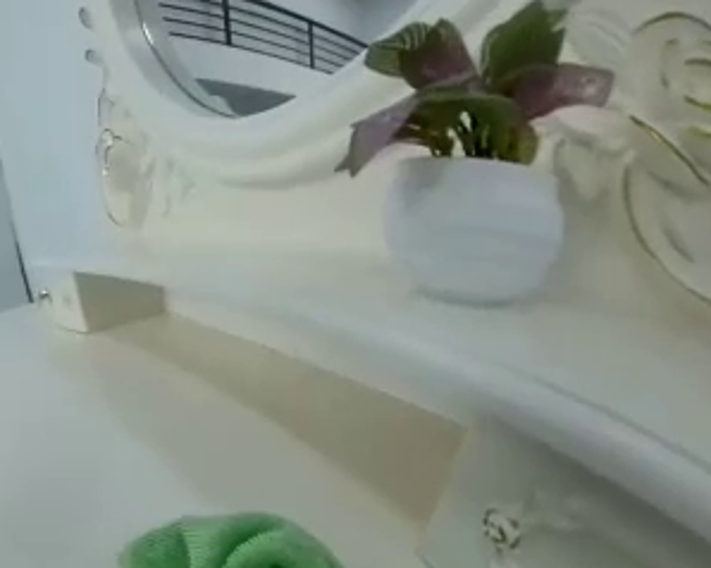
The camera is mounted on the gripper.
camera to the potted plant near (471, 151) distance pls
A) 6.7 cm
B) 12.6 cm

B

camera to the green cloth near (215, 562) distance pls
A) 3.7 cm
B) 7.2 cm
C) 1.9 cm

B

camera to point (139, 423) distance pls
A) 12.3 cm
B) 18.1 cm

B

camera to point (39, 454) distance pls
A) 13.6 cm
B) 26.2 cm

A

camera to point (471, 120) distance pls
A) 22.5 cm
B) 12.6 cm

B

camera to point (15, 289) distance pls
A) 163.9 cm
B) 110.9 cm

B

